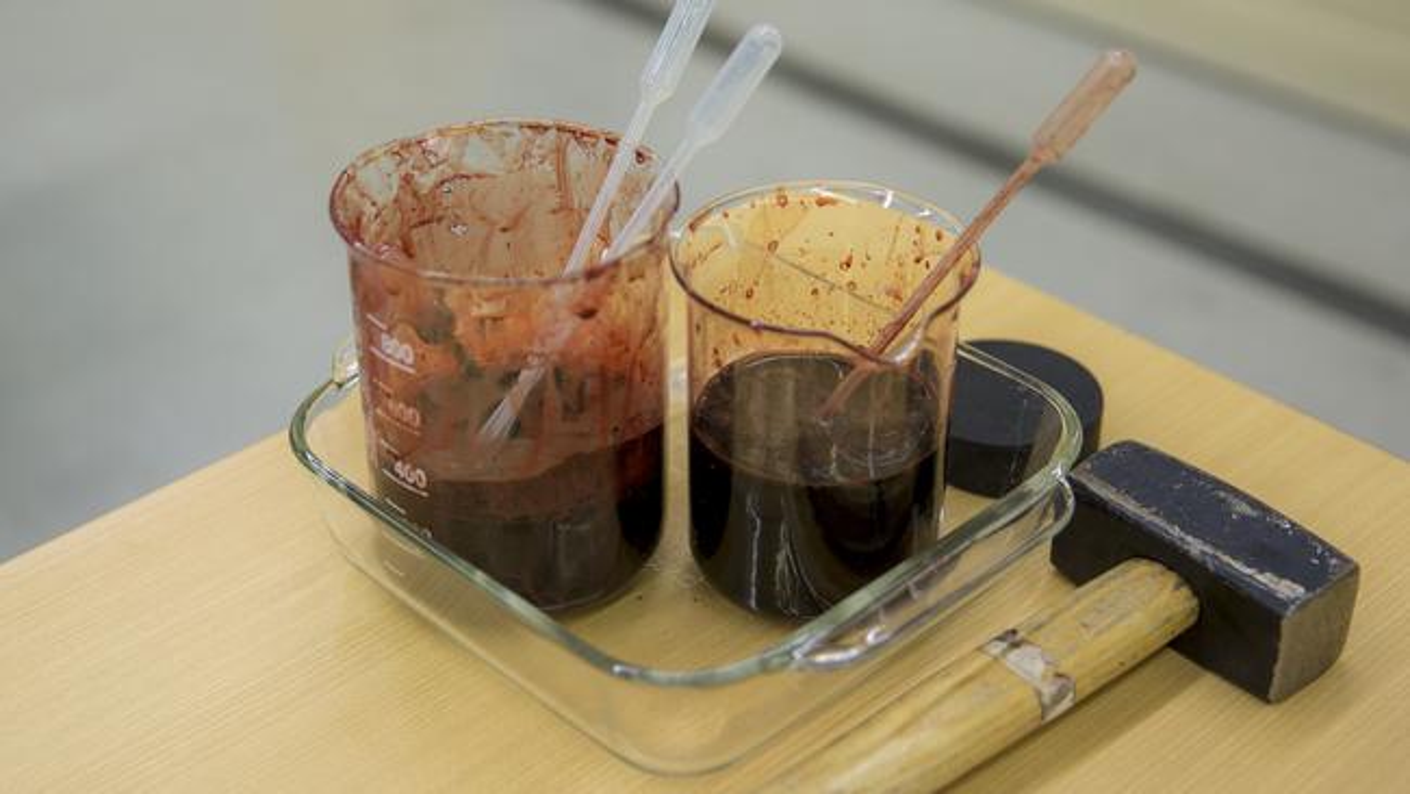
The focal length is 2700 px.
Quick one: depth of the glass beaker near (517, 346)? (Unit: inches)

It's roughly 33.2 inches from the lens.

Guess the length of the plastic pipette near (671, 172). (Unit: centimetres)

15.3 centimetres, roughly.

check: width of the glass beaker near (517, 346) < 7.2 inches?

Yes

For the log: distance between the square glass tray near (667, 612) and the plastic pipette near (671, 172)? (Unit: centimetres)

I get 15.4 centimetres.

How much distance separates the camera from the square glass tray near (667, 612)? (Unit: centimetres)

Looks like 89.9 centimetres.

